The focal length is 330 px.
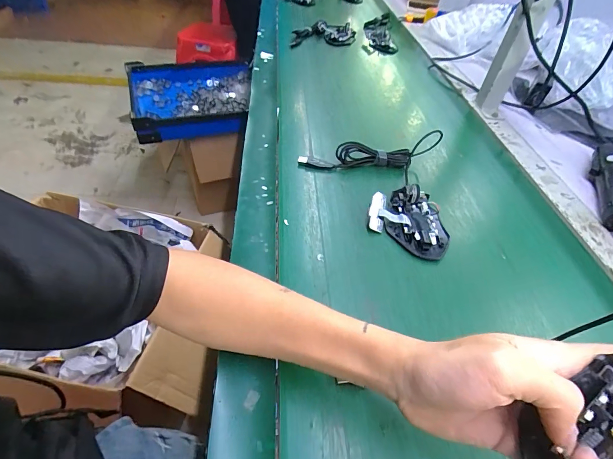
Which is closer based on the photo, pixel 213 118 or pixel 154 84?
pixel 213 118

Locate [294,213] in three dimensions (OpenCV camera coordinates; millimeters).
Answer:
(-15, -20, 428)

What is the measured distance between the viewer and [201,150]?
3.866ft

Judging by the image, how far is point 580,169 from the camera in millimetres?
549

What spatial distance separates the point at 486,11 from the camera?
0.877 meters

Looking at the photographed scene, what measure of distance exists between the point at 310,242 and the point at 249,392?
17.6cm

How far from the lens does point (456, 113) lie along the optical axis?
710 mm

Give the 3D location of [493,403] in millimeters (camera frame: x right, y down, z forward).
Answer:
(98, 91, 175)

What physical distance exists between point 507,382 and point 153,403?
0.614 meters

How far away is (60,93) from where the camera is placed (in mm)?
1850

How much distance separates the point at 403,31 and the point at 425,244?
901 millimetres

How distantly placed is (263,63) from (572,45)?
65.6cm

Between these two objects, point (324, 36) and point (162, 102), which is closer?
point (324, 36)

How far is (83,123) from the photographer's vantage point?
1.692 m

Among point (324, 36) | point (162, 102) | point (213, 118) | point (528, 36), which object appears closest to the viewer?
point (528, 36)

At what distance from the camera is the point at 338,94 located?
0.660 m

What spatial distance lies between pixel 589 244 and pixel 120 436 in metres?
0.619

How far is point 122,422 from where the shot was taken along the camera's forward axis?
0.386 m

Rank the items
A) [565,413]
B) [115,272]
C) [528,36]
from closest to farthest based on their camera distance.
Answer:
[565,413]
[115,272]
[528,36]

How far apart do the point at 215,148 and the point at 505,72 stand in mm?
871

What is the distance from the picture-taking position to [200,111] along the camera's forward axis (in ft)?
3.817

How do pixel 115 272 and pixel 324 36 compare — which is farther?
pixel 324 36

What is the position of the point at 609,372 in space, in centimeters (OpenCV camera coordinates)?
(16.0, 7.6, 17.7)
